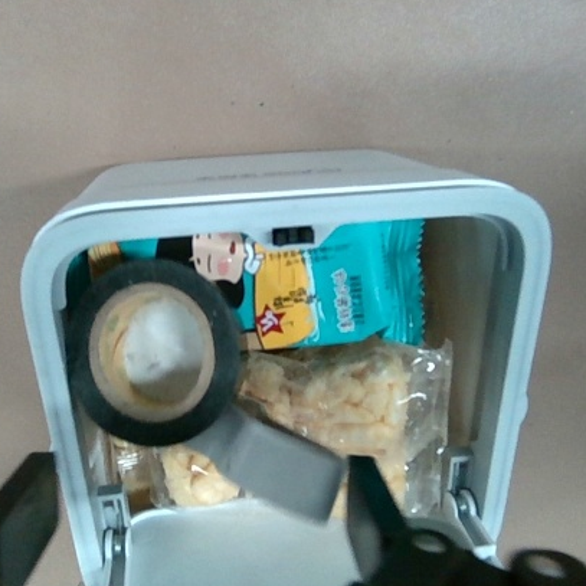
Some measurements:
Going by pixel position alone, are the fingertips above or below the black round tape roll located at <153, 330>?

below

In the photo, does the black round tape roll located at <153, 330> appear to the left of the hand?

yes

